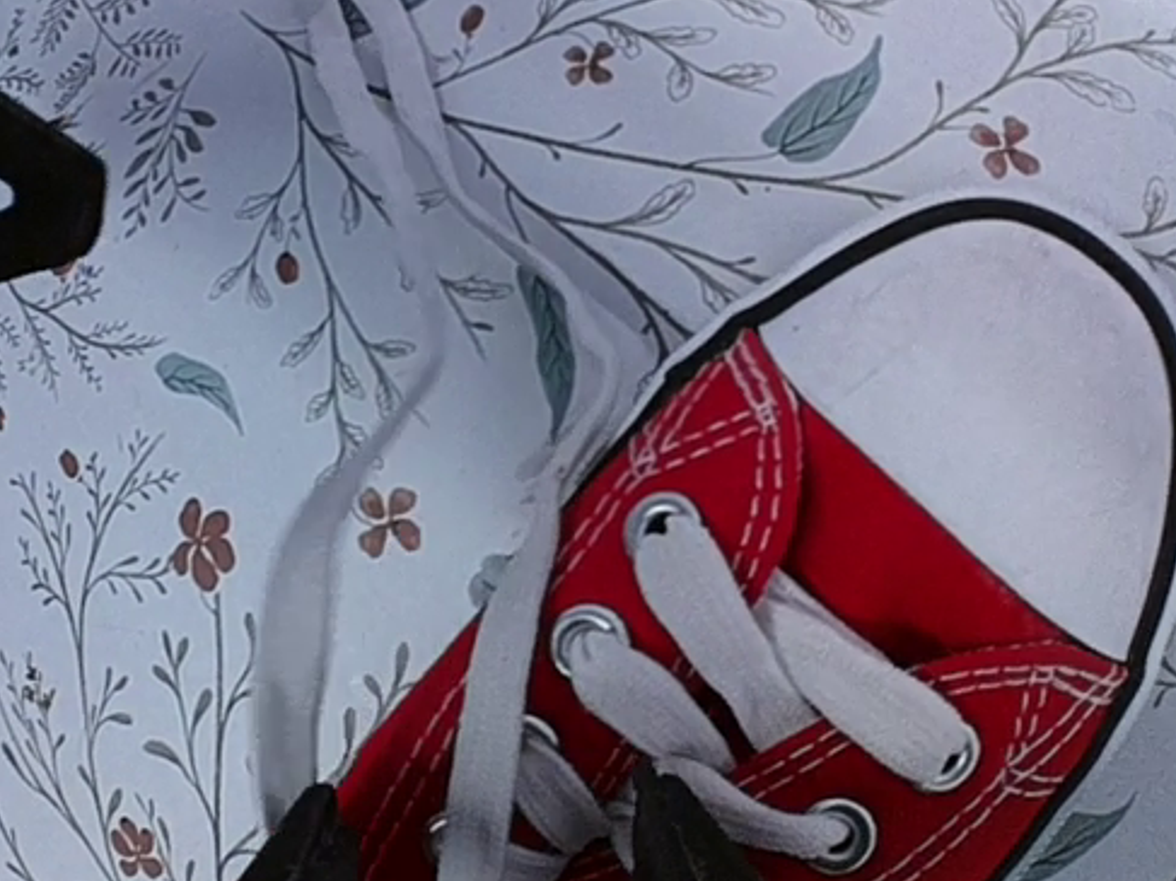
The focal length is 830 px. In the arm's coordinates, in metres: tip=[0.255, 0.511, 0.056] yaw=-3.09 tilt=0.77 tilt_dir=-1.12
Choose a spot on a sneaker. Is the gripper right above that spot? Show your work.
Sneaker: at (853, 532)
Where the gripper would land: (492, 817)
Gap right in the image ≈ 0.045 m
Gap up in the image ≈ 0.033 m
Image right, in the arm's axes = (cos(yaw), sin(yaw)) = (cos(-3.09), sin(-3.09)) = (-0.999, -0.052)
Image up, in the arm's axes = (-sin(yaw), cos(yaw)) = (0.052, -0.999)
Move = gap right × image right + gap up × image up = 0.045 × (-0.999, -0.052) + 0.033 × (0.052, -0.999) = (-0.043, -0.035) m
Goal = tip + move = (0.255, 0.511) + (-0.043, -0.035) = (0.212, 0.476) m
Length of the move = √((-0.043)² + (-0.035)²) = 0.055 m
Lined up (within 0.02 m)? 0.055 ≥ 0.02, so no
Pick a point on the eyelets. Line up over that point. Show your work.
Eyelets: at (588, 640)
Where the gripper would land: (492, 817)
Gap right in the image ≈ 0.013 m
Gap up in the image ≈ 0.022 m
Image right, in the arm's axes = (cos(yaw), sin(yaw)) = (cos(-3.09), sin(-3.09)) = (-0.999, -0.052)
Image up, in the arm's axes = (-sin(yaw), cos(yaw)) = (0.052, -0.999)
Move = gap right × image right + gap up × image up = 0.013 × (-0.999, -0.052) + 0.022 × (0.052, -0.999) = (-0.012, -0.023) m
Goal = tip + move = (0.255, 0.511) + (-0.012, -0.023) = (0.243, 0.488) m
Length of the move = √((-0.012)² + (-0.023)²) = 0.026 m
Lined up to begin with (within 0.02 m)? 0.026 ≥ 0.02, so no
